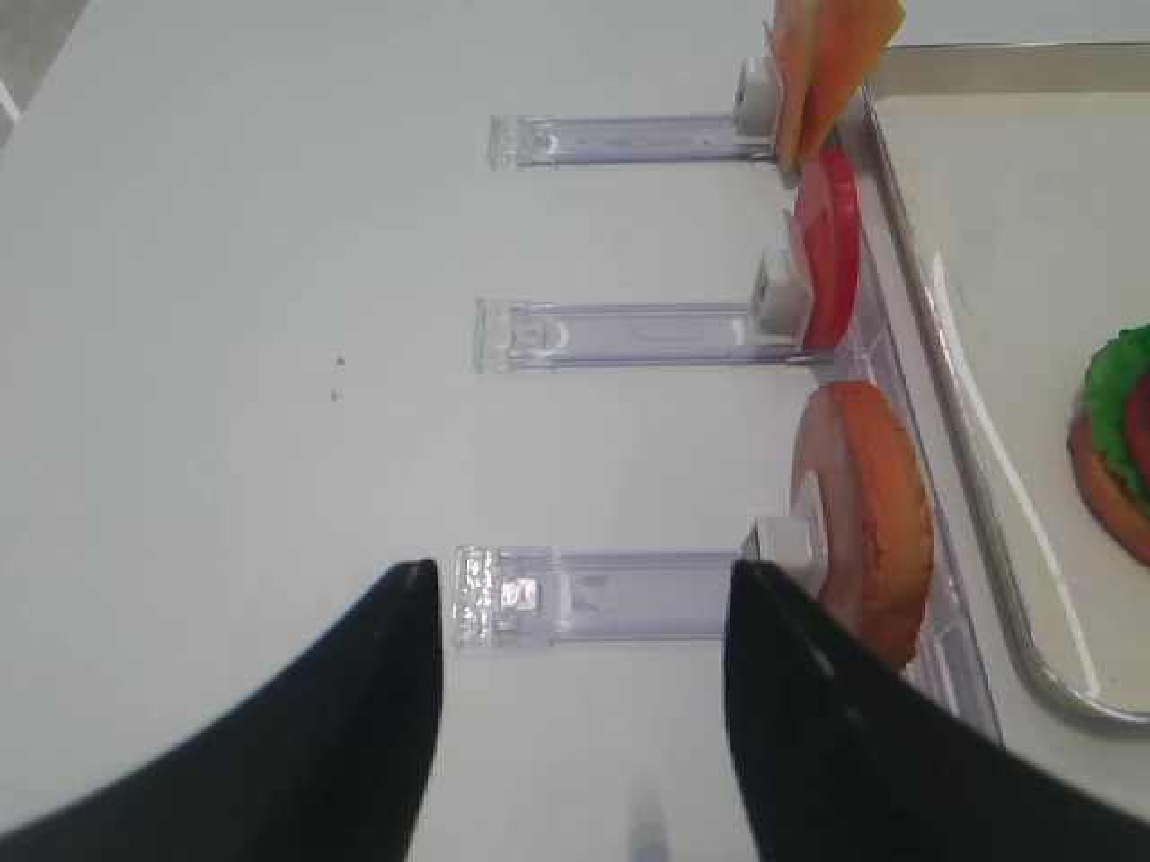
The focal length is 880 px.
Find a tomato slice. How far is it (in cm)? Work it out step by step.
Pixel: (829, 196)
Edges: (822, 154), (836, 346)
Apparent size = √((836 − 822)² + (346 − 154)²) = 193 px
Actual size ≈ 7.7 cm
Distance = focal length × actual size ÷ apparent size = 880 × 7.7 ÷ 193 = 35.1 cm
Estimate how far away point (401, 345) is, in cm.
40.4
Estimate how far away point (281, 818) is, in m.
0.063
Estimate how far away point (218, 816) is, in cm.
6.3
